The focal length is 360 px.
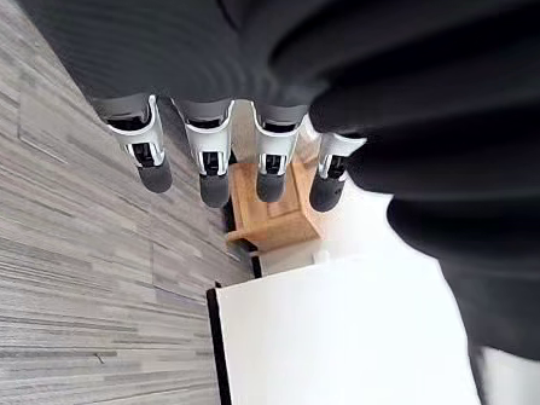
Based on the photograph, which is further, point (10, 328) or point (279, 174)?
point (10, 328)

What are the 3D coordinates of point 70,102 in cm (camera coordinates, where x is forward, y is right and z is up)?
(99.0, -52.0, 25.7)

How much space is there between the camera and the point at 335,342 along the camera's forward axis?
1.209m

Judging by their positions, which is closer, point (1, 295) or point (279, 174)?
point (279, 174)

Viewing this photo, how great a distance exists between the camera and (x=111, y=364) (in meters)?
0.842

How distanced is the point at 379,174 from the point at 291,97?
2.6 centimetres

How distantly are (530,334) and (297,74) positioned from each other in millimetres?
79

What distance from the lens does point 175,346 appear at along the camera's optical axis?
3.471 feet

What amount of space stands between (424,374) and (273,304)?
0.547 metres

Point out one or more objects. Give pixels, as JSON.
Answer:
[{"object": "wooden nightstand", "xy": [273, 215]}]

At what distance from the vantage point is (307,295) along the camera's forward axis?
1.290 meters

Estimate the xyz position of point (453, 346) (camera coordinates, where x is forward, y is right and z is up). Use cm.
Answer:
(108.4, 56.4, -44.3)

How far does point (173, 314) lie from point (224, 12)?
1.130m

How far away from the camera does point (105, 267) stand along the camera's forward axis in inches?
36.07

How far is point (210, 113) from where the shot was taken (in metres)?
0.130

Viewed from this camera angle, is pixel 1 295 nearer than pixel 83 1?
No

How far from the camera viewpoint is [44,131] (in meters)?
0.881

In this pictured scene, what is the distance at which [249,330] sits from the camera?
1.329 meters
